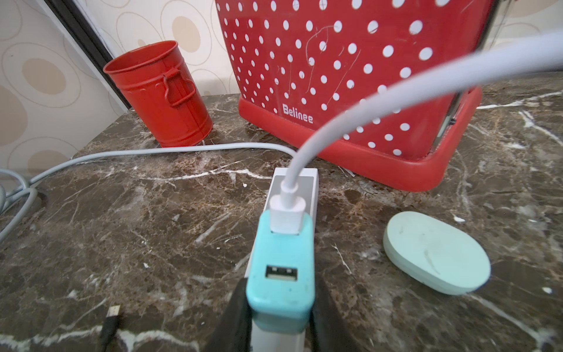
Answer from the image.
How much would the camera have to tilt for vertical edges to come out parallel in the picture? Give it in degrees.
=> 46
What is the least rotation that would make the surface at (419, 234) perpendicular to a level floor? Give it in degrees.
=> 87
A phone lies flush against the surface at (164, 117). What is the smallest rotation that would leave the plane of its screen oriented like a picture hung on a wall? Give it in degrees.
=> 3
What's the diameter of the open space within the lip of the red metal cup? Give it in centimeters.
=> 8.9
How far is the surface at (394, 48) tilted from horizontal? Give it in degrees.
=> 85
